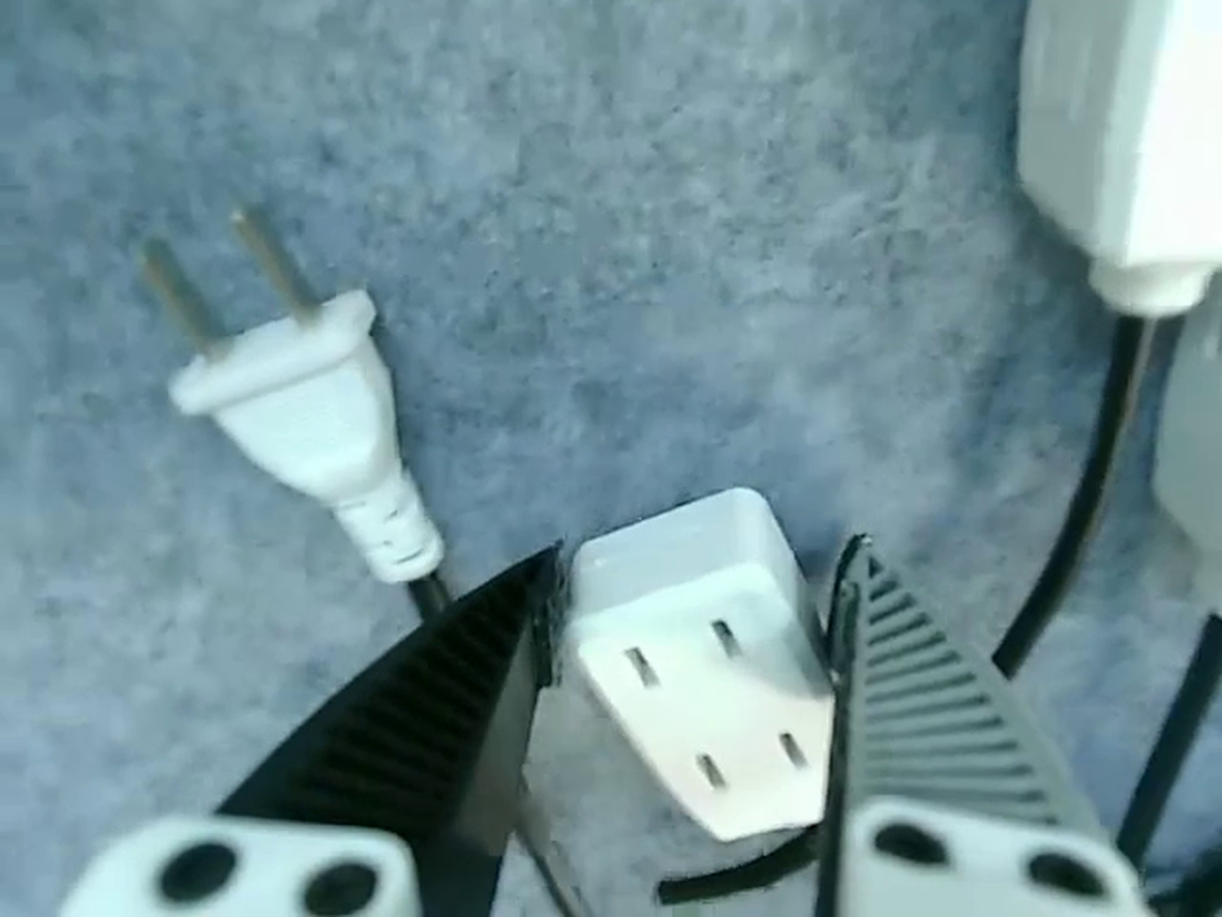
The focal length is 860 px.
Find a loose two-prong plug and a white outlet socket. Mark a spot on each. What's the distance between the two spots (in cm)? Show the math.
Loose two-prong plug: at (289, 404), depth ≈ 10.9 cm
White outlet socket: at (711, 667), depth ≈ 12.1 cm
Offset across the image ≈ 6.6 cm
Depth offset = 12.1 - 10.9 = 1.2 cm
Straight-line distance = √(offset across the image² + depth offset²) = √(6.6² + 1.2²) = 6.7 cm
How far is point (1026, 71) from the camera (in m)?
0.09
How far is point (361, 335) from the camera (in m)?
0.11
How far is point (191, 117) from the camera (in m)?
0.10
